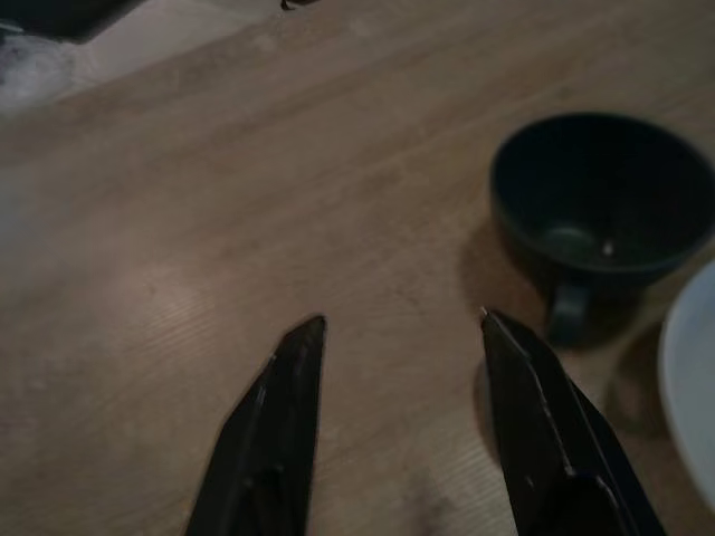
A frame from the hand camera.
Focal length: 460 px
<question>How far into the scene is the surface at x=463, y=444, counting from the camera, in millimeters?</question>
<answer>221 millimeters</answer>
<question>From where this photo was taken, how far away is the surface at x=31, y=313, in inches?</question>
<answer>11.5 inches</answer>
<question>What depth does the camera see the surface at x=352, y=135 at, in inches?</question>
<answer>13.6 inches</answer>
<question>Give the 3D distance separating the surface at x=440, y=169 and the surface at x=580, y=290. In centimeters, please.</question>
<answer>14.0 centimeters</answer>
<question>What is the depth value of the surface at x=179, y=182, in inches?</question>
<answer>13.4 inches</answer>
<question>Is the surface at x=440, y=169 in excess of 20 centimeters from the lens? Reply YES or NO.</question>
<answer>YES</answer>
